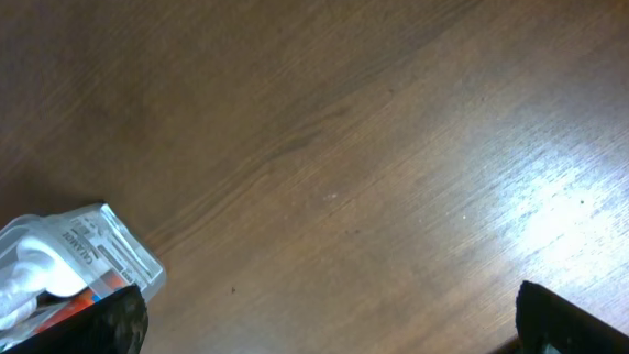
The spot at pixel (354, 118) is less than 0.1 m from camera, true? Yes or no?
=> no
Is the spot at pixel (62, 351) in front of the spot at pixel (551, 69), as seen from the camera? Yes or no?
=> yes
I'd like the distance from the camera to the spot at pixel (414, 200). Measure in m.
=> 0.368 m
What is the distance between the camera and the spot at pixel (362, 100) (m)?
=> 0.351 m
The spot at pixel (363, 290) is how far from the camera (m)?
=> 0.390 m
